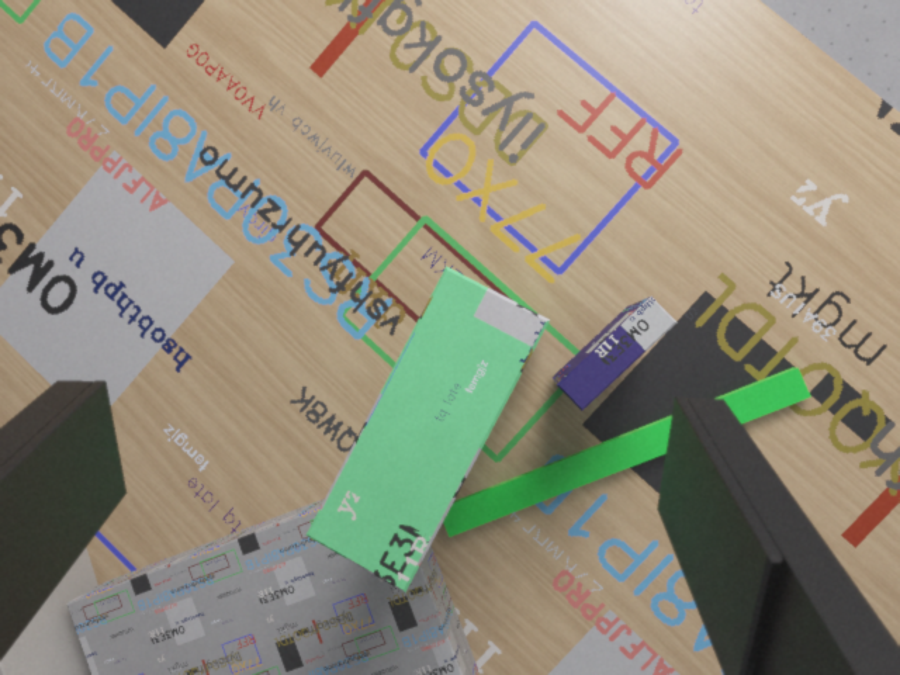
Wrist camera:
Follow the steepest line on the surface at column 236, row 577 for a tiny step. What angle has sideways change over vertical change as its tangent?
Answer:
90 deg
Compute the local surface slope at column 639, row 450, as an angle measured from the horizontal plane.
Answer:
0 deg
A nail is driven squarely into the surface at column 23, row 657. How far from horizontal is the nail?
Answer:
0 deg
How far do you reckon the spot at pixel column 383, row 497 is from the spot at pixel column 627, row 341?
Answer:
0.13 m
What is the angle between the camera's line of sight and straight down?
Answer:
7 deg
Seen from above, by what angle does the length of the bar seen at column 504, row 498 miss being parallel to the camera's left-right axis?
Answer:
23 deg
